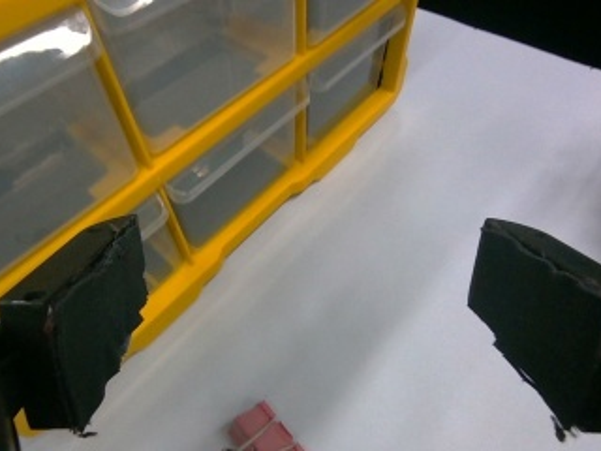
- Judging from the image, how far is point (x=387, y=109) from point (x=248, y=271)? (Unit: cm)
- Around 21 centimetres.
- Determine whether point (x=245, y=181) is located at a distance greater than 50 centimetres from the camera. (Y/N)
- N.
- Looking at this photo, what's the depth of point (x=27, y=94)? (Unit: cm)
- Around 12 centimetres.
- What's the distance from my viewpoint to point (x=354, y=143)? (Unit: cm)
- Around 37 centimetres.
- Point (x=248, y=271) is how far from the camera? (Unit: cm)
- Around 30 centimetres.
